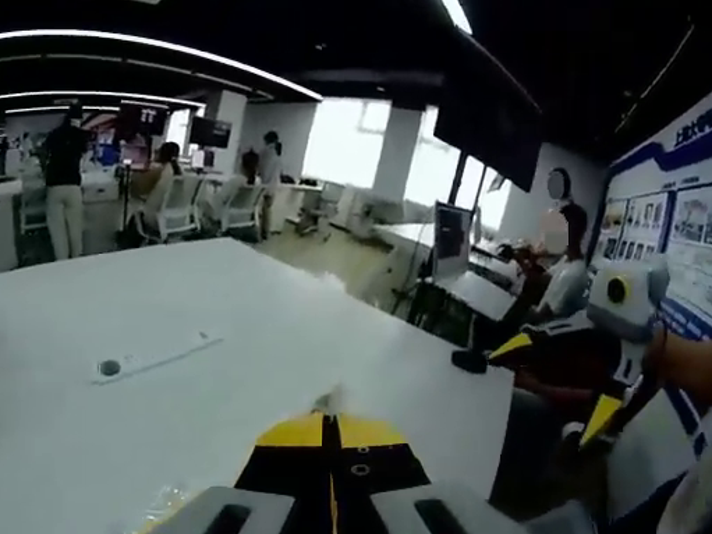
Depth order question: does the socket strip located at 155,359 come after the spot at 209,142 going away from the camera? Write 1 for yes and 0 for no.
0
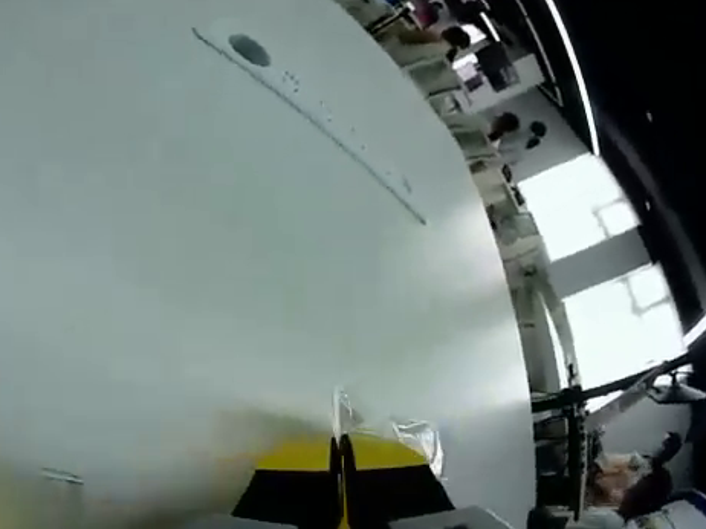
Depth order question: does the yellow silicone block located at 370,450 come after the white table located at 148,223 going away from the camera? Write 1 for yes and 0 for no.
0
